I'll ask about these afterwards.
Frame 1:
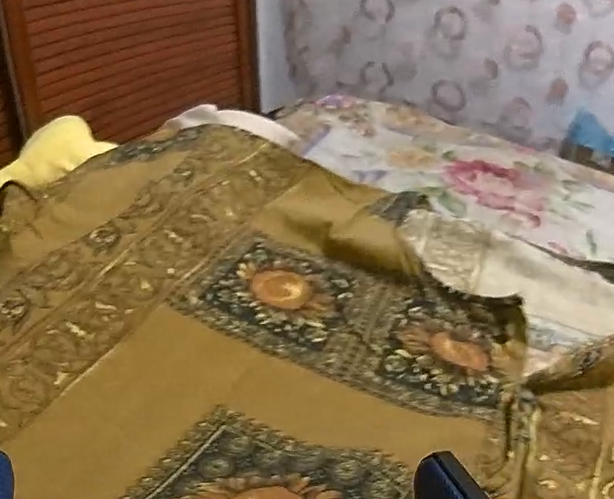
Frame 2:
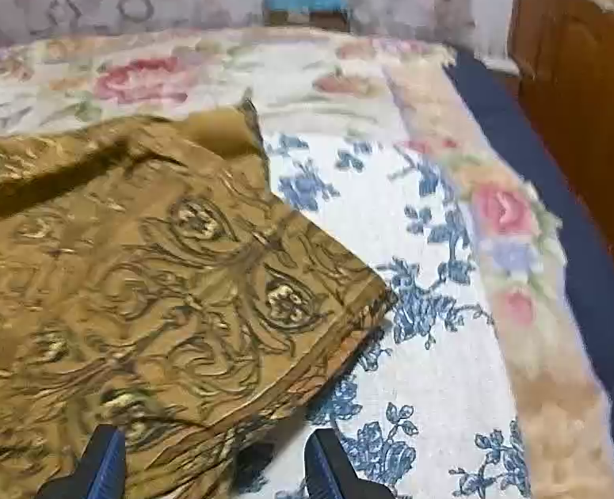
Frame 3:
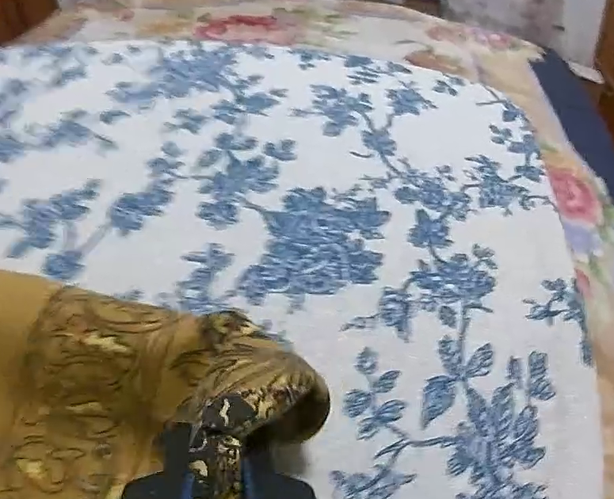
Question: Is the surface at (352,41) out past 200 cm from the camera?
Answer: No.

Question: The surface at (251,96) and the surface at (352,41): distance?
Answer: Roughly 90.8 cm.

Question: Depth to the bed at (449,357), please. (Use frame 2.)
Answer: Roughly 17.6 cm.

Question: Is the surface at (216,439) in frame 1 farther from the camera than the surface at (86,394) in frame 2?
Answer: Yes.

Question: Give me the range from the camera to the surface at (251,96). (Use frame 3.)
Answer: Roughly 27.3 cm.

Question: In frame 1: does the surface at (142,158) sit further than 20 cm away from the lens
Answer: Yes.

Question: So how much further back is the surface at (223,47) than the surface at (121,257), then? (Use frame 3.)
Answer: Roughly 15.0 cm.

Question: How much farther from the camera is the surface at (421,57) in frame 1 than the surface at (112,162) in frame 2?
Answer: 168.8 cm.

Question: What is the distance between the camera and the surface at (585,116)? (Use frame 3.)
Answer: Roughly 93.4 cm.

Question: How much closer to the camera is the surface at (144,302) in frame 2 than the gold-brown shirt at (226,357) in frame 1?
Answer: 4.9 cm.

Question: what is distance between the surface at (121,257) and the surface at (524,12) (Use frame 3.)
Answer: Roughly 206.8 cm.

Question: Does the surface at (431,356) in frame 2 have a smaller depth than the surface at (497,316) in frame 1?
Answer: Yes.

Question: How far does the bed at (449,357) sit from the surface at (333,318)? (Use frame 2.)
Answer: Roughly 4.8 cm.

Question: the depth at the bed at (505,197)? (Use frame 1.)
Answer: Roughly 105.4 cm.

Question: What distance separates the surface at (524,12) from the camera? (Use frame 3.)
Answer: Roughly 170.0 cm.

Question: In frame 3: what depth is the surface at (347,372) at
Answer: Roughly 14.9 cm.

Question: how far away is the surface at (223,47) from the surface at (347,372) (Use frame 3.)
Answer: Roughly 26.5 cm.

